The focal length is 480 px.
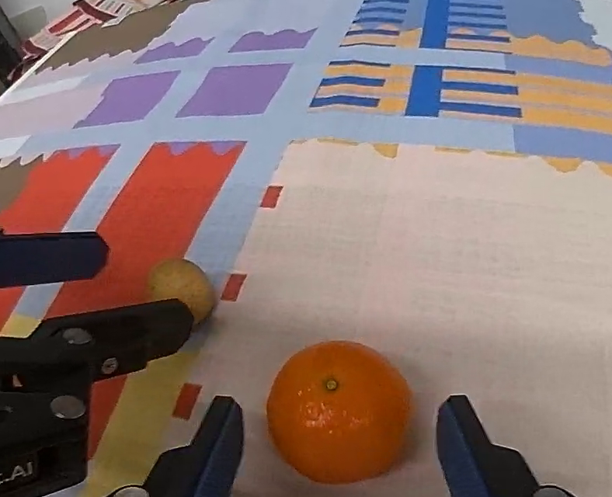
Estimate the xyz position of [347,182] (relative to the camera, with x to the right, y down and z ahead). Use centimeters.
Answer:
(1.8, -2.9, 21.2)

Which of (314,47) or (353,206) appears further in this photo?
(314,47)

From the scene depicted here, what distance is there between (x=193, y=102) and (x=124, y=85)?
0.09 m

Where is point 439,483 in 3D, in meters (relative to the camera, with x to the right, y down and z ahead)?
(0.038, 0.067, 0.122)

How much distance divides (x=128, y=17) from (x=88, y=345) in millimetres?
483

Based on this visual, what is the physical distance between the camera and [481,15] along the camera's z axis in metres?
0.32

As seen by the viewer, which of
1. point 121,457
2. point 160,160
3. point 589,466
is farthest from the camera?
point 160,160

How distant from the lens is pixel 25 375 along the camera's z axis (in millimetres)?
91

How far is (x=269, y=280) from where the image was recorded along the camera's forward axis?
0.600ft

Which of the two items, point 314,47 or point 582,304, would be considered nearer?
point 582,304

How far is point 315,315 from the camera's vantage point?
0.17 m

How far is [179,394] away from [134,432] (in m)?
0.02

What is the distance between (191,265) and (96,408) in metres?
0.06

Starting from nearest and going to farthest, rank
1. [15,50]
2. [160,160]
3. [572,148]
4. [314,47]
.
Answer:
[572,148] < [160,160] < [314,47] < [15,50]

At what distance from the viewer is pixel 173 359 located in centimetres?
16.6

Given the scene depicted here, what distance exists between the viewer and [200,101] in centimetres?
28.9

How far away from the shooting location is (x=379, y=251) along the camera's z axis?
0.599 ft

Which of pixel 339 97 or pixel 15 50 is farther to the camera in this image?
pixel 15 50

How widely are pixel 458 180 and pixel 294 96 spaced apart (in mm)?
117

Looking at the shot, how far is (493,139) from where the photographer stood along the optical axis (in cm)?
21.8

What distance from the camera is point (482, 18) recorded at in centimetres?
31.9

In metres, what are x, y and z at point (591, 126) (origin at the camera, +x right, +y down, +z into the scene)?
(0.149, -0.067, 0.215)

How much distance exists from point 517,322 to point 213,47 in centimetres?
30.4
